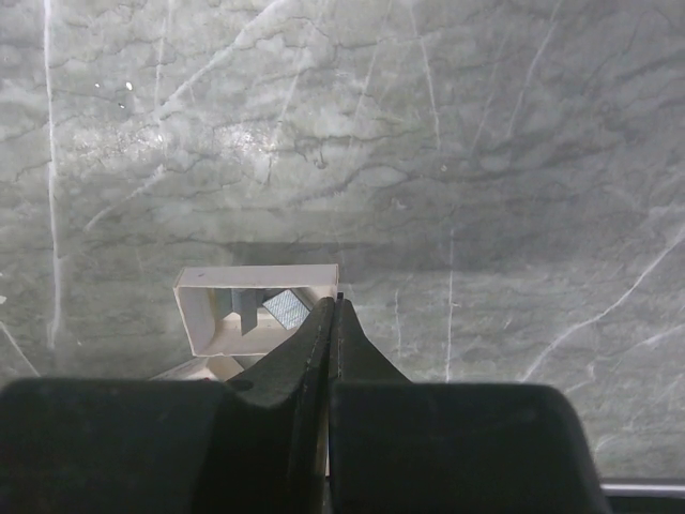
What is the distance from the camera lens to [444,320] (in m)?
0.184

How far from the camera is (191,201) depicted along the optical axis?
0.157 metres

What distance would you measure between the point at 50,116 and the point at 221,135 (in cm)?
5.8

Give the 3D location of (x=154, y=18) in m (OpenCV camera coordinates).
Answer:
(-0.059, -0.071, 0.125)

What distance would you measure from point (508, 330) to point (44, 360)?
22.3cm

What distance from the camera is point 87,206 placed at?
0.524 feet

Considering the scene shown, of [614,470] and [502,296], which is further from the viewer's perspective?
[614,470]

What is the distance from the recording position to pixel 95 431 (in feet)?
0.103

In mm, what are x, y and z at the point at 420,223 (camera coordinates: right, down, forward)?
(26, -12, 159)

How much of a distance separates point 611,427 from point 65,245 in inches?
10.86

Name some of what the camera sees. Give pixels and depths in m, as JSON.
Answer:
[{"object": "small open white box", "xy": [257, 285], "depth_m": 0.137}]

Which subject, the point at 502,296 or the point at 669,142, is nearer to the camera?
the point at 669,142

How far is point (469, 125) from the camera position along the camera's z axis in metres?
0.140

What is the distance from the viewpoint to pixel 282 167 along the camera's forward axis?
149 mm

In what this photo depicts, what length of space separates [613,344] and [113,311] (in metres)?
0.226

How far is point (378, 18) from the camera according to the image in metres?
0.124

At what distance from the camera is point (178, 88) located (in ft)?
0.446

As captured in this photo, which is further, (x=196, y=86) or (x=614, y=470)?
(x=614, y=470)
